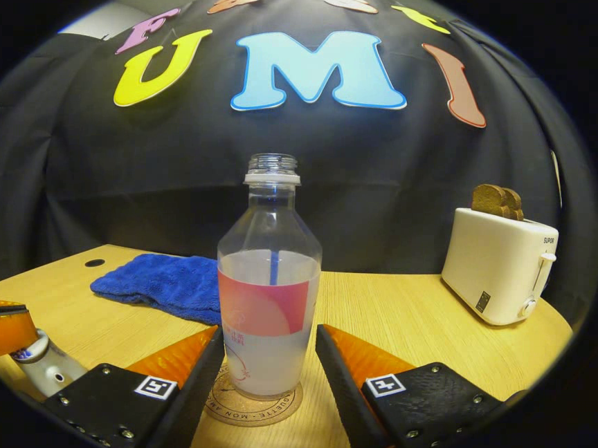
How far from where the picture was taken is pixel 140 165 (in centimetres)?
47.2

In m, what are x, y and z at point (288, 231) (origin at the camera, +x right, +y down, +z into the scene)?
(-0.005, 0.004, 0.109)

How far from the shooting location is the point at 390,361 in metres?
0.087

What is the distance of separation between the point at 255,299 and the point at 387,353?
8.4 centimetres

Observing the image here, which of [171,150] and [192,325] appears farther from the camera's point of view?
[171,150]

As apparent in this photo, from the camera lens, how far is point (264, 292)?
0.097 m

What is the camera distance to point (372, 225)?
0.421 meters

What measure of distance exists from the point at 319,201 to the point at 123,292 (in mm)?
392

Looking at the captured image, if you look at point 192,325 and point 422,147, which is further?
point 422,147

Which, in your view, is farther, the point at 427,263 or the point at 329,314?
the point at 427,263

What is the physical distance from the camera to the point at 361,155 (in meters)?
0.398

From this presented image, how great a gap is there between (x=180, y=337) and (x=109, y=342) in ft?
0.316

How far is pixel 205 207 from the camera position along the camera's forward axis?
1.570ft

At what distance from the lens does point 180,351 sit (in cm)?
9.1

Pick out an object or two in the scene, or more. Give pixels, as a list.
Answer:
- water bottle (268, 285)
- round cork coaster (255, 404)

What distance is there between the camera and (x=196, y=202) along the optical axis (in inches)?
18.88

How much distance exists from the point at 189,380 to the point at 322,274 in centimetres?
38.7

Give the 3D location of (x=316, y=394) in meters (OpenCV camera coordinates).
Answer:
(0.022, 0.159, 0.132)
